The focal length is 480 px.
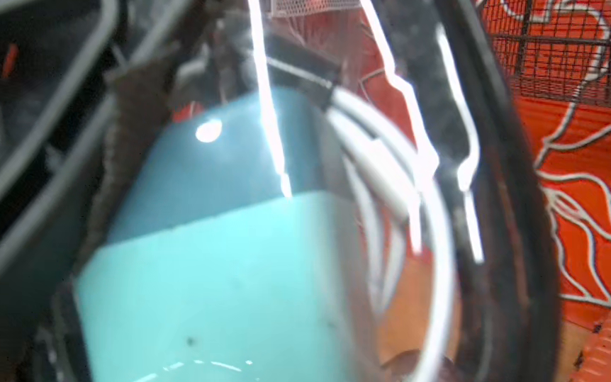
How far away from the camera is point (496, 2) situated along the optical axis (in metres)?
0.644

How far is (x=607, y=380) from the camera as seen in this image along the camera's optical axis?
0.448m

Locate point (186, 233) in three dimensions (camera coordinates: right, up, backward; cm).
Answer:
(-1.6, -0.5, -6.0)

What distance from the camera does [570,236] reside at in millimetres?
649

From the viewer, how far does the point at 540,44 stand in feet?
1.960

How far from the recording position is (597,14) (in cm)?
57.9

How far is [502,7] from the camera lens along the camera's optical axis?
0.640 meters

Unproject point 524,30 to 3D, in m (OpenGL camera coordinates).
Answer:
(0.249, 0.167, -0.617)

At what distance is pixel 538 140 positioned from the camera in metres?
0.659

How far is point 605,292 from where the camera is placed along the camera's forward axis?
632 millimetres

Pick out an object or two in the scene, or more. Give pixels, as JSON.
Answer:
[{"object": "matte teal cube", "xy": [224, 329]}, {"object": "held pouch", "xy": [497, 294]}, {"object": "white cable", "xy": [445, 294]}]
